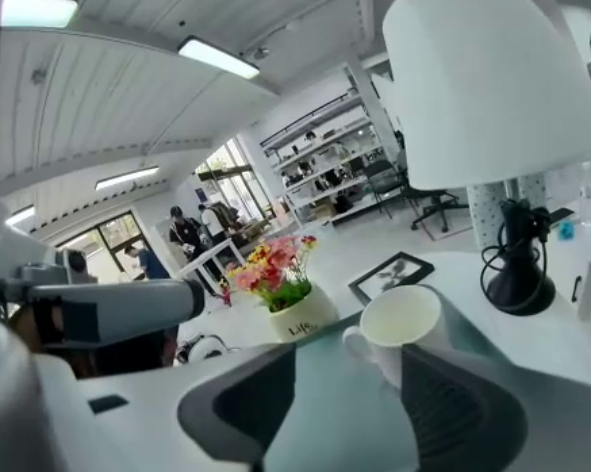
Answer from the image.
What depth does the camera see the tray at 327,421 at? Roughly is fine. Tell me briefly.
0.2 meters.
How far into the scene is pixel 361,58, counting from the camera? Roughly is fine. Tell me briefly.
2.9 meters.
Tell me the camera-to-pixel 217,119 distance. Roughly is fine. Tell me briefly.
It's about 3.6 meters away.
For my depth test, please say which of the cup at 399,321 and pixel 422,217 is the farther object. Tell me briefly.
The more distant is pixel 422,217.
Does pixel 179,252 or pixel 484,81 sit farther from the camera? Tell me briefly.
Farther: pixel 179,252
